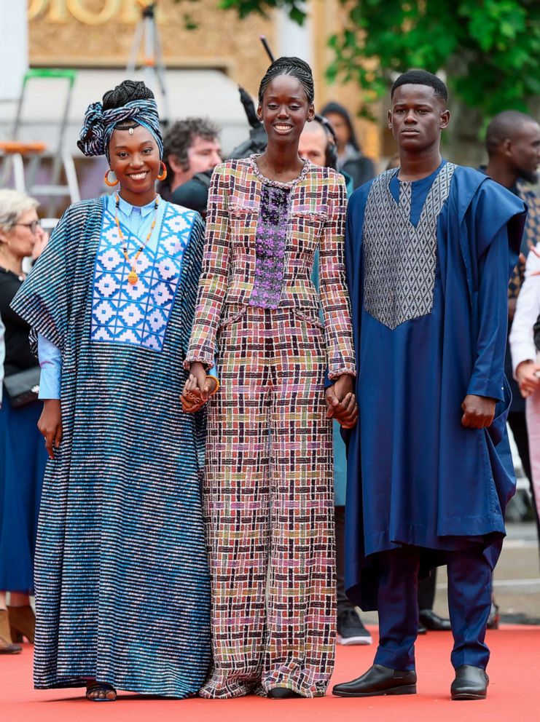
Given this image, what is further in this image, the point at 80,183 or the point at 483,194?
the point at 80,183

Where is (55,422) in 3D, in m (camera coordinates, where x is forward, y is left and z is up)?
(11.57, 0.77, -0.22)

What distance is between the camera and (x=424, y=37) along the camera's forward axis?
2748 centimetres

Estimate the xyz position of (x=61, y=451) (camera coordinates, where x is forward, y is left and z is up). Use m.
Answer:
(11.52, 0.74, -0.32)

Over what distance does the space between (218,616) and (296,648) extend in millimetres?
299

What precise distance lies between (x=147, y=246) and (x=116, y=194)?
33 cm

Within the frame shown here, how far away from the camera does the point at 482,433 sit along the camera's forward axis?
1106 cm

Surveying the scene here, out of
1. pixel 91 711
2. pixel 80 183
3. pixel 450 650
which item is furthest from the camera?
pixel 80 183

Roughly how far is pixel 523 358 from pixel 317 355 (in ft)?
12.5

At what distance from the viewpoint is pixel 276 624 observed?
37.5 ft

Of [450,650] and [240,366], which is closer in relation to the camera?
[240,366]

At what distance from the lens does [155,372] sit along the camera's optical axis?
37.8 ft

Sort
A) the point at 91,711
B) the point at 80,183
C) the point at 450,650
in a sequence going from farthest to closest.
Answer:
the point at 80,183, the point at 450,650, the point at 91,711

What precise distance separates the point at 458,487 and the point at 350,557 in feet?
1.88

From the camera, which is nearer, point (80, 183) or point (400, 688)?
point (400, 688)

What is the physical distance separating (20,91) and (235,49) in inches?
718

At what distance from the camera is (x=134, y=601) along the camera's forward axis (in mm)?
11406

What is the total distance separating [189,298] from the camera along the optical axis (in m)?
11.8

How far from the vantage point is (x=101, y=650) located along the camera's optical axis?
36.8 feet

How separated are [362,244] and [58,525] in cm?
149

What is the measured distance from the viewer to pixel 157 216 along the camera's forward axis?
11852 millimetres

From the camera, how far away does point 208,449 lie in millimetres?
11547

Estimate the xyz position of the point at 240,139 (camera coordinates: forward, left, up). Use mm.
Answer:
(27219, 252, 1875)
